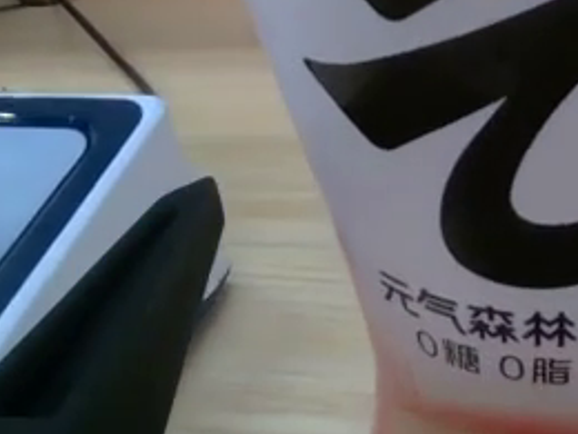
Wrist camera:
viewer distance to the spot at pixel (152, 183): 0.203m
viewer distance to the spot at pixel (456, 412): 0.085m
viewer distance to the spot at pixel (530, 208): 0.058m
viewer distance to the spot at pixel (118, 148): 0.199m
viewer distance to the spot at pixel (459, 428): 0.087m
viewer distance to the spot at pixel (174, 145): 0.213m
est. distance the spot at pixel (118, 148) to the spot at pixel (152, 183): 0.012m
